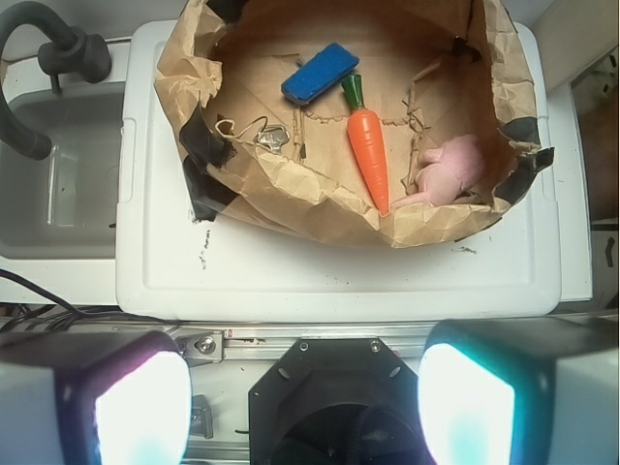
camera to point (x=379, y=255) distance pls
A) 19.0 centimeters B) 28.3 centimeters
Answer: B
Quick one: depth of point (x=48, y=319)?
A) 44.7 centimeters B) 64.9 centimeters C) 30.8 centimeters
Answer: C
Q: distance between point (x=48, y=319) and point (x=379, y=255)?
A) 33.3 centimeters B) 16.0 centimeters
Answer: A
